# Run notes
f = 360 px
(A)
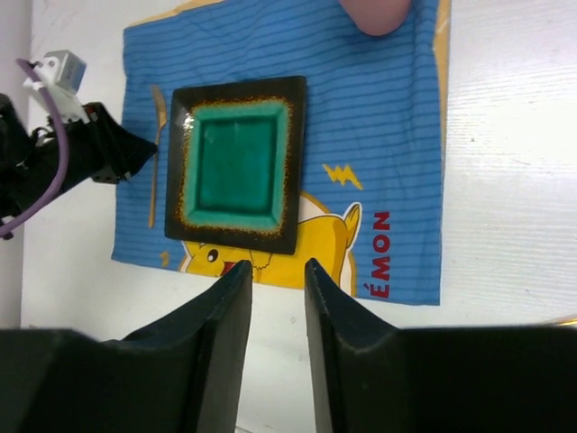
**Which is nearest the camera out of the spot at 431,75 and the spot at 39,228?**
The spot at 431,75

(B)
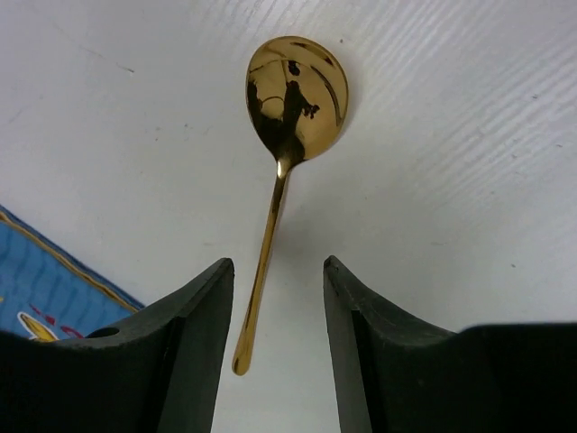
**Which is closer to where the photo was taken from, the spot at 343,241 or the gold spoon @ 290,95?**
The gold spoon @ 290,95

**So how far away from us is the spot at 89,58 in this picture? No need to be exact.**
153 millimeters

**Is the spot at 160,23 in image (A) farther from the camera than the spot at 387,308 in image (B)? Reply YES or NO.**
YES

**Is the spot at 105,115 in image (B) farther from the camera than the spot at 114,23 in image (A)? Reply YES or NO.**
NO

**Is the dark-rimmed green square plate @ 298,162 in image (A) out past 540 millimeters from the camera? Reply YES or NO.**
NO

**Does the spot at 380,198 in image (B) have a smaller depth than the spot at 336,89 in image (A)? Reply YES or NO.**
YES

